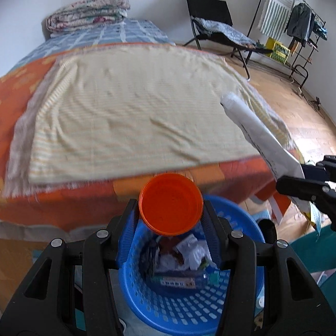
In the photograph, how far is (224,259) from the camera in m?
0.066

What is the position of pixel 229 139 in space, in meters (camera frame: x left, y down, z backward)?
(-0.111, -0.051, -0.269)

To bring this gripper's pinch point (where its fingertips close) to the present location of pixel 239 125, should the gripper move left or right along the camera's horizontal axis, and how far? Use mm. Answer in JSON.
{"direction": "right", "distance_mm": 55}

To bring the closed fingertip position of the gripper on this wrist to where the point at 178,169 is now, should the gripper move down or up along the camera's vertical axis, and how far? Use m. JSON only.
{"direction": "up", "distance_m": 0.029}

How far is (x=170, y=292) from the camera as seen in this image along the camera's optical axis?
31.2 cm

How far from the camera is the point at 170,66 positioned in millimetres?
373

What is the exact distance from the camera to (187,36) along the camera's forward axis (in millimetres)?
1414

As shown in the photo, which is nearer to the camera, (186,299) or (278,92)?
(186,299)

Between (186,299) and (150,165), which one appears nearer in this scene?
(150,165)

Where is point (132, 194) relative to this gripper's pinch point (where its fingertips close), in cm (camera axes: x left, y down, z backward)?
(4.6, 0.3, -6.8)

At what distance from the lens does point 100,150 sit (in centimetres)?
21.1

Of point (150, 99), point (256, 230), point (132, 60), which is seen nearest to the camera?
point (256, 230)

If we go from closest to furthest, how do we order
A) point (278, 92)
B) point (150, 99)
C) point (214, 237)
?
1. point (214, 237)
2. point (150, 99)
3. point (278, 92)

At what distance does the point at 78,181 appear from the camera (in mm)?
185

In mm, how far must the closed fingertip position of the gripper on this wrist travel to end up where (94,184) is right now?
112

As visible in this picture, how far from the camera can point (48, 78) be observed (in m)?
0.293

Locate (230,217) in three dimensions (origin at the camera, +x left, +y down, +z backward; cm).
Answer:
(-11.8, 9.4, -27.5)

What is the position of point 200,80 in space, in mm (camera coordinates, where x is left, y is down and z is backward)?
(-83, -223, -359)

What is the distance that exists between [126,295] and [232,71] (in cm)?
65.2

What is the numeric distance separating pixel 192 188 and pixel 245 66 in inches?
63.76

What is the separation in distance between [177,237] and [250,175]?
27.8 centimetres

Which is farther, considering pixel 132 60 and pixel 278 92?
pixel 278 92

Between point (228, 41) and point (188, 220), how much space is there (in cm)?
118.0

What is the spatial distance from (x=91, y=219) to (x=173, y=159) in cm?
18.5

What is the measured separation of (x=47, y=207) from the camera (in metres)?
0.176

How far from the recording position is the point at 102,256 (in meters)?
0.062

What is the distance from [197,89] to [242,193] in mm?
257
